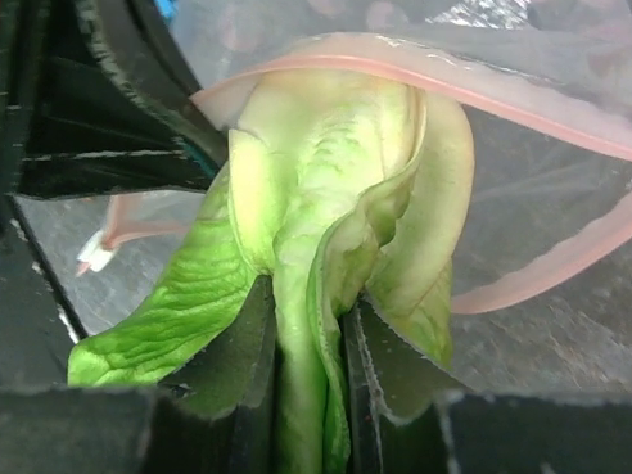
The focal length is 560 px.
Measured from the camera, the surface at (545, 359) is 12.0 in away.
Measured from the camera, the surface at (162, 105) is 6.0 in away.
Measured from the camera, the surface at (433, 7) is 14.0 in away.
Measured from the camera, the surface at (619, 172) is 12.2 in away.
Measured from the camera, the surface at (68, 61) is 5.4 in away.
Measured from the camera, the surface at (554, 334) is 12.1 in away.
